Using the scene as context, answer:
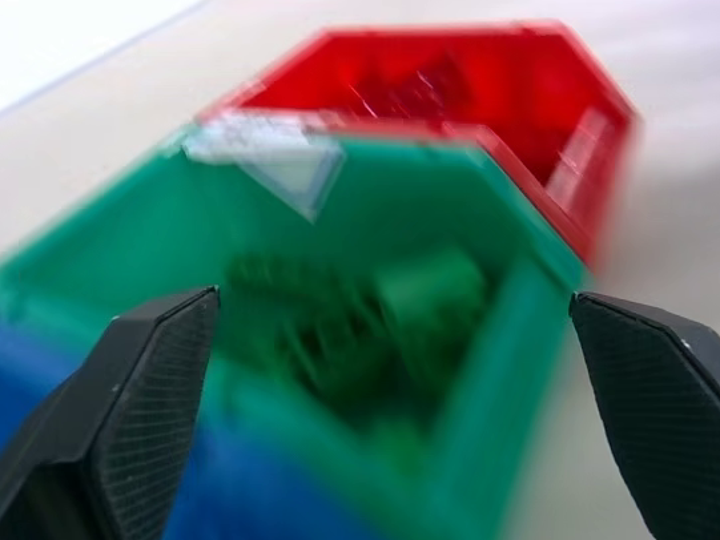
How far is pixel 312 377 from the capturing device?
182mm

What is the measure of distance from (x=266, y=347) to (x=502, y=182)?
4.31 inches

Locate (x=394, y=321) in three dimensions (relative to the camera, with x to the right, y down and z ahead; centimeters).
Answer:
(1.2, 1.8, 18.1)

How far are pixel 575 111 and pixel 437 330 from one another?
0.148 meters

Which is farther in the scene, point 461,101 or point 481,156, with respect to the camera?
point 461,101

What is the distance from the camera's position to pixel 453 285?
18.0cm

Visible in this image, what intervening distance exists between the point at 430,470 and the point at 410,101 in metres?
0.216

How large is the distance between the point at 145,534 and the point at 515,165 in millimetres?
151

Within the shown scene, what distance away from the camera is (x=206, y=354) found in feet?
0.315

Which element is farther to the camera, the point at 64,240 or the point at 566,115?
the point at 566,115

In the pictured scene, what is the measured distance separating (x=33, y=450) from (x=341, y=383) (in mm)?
127

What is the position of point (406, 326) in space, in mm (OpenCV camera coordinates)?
(16, 19, 179)

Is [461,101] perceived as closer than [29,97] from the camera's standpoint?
Yes

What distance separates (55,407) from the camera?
2.42 inches

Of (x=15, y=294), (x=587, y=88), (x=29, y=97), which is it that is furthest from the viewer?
(x=29, y=97)

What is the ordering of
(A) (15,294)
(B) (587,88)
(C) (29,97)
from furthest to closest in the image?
(C) (29,97) → (B) (587,88) → (A) (15,294)

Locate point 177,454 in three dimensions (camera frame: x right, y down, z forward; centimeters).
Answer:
(-2.7, 2.7, 7.7)

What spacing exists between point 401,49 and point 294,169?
0.112 m

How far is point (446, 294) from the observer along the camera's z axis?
18.0 cm

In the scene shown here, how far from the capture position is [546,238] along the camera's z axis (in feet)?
0.573

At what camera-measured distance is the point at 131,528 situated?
0.063 meters

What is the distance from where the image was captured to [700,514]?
66mm

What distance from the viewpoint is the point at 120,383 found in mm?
64
